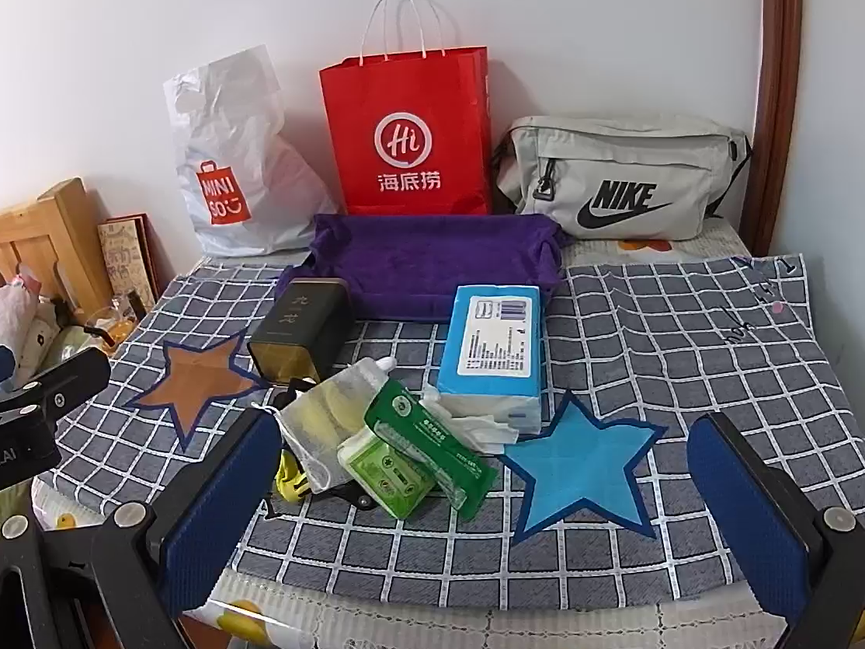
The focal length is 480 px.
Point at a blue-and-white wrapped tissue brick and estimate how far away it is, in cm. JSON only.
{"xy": [494, 349], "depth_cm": 43.2}
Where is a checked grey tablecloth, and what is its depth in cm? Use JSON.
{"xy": [670, 336], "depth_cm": 50.8}
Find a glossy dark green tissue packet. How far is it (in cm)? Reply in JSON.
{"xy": [432, 442], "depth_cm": 35.5}
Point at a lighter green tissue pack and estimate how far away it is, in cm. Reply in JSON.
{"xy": [387, 469], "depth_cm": 32.8}
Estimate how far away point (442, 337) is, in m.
0.535
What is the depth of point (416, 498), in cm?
34.7
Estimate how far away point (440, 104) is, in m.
0.630
